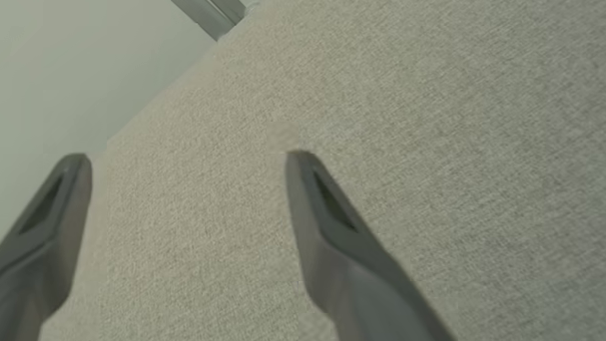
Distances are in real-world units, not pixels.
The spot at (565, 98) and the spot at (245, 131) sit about 0.162 metres from each other.
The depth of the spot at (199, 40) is 0.688 metres.
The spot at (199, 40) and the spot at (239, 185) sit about 0.468 metres from each other.
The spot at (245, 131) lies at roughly 0.303 metres from the camera.
